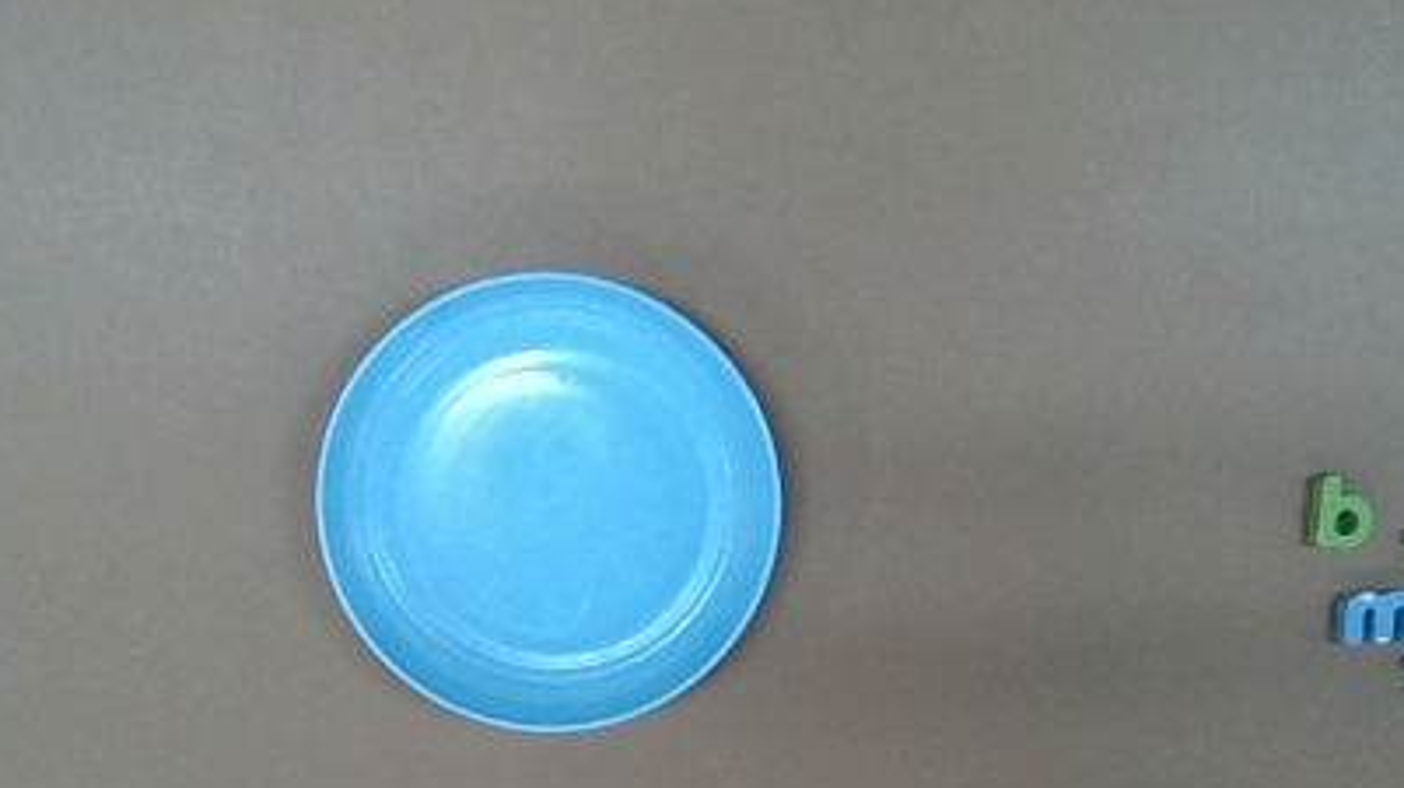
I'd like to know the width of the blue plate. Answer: around 19.8 cm
